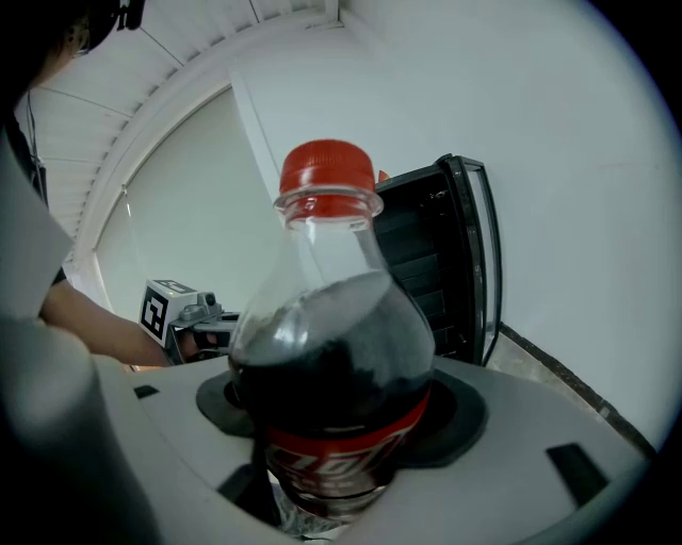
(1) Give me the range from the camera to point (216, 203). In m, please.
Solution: 0.898
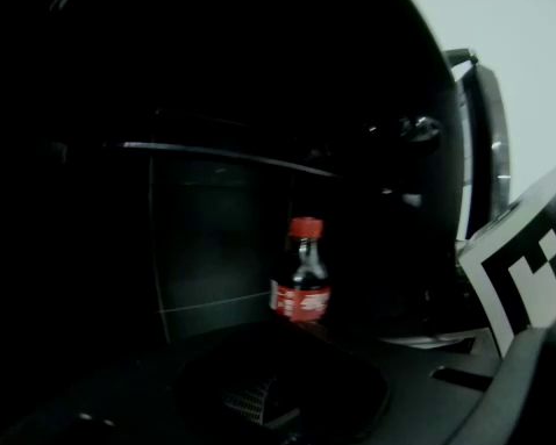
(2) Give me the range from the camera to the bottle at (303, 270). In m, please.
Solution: 0.155
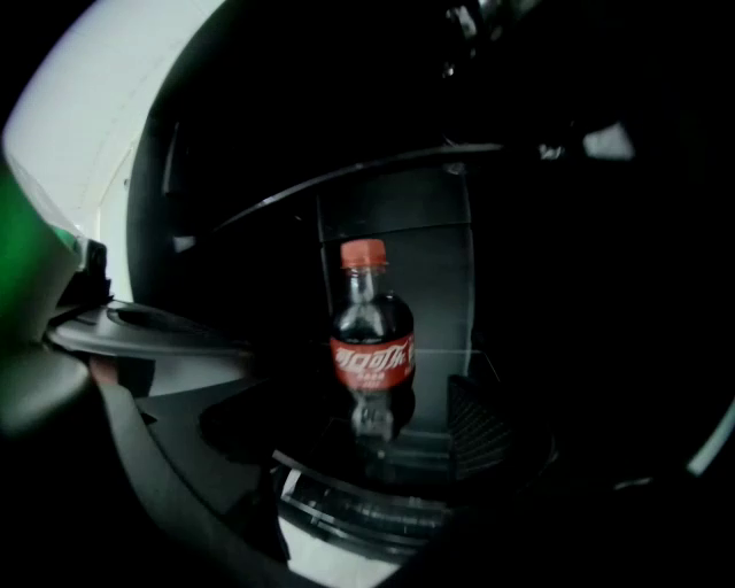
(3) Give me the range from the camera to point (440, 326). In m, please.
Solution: 0.281
